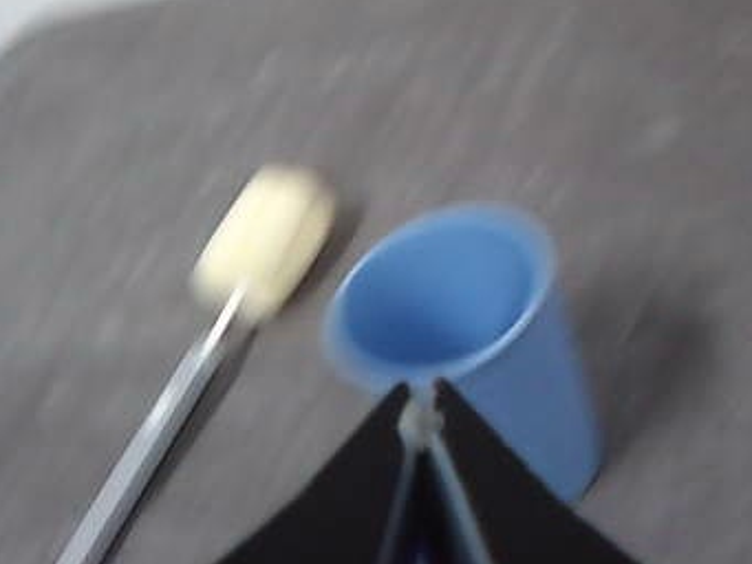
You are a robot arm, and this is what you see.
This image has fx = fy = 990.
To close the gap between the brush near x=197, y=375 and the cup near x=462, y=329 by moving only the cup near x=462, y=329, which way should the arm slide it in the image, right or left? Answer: Left
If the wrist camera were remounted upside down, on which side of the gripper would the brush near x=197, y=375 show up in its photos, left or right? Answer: Right
